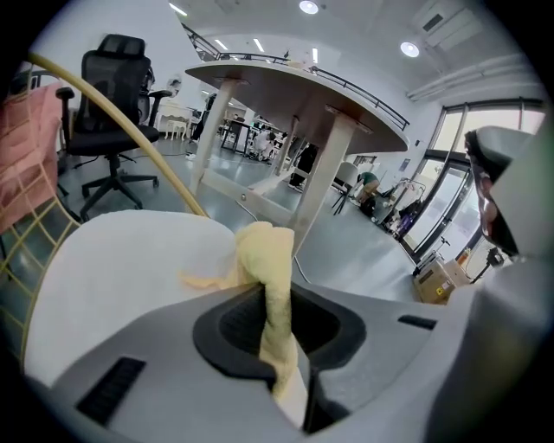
What depth does the camera see the cloth at 268,259 at? Reply in plain English.
The cloth at 268,259 sits about 0.3 feet away.
Find the distance between the spot at pixel 250,112 and the camera. Reply in plain English.
The depth is 13.2 feet.
At what distance from the camera does the spot at pixel 304,232 appear? Reply in plain English.
The depth is 1.3 feet.
Depth estimate for the spot at pixel 243,178, please. Reply in plain English.
The depth is 5.8 feet.
Quick sanity check: the spot at pixel 170,157 more than 10 feet out from the camera?
No.
Can you tell how far the spot at pixel 251,120 is from the camera? Reply in plain English.
About 13.7 feet from the camera.
Pick the nearer of the spot at pixel 329,220 and the spot at pixel 307,266. Reply in plain English.
The nearer one is the spot at pixel 307,266.
What's the distance between the cloth at 268,259 and the spot at pixel 304,232? Reply in plain English.
About 1.0 feet apart.
